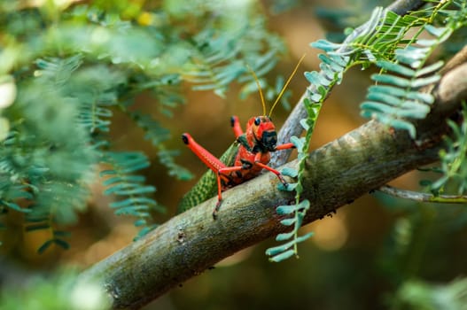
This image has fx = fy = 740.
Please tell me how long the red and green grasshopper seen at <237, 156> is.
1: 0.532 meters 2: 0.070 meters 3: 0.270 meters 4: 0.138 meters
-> 2
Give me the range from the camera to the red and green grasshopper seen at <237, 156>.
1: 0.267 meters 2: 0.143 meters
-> 1
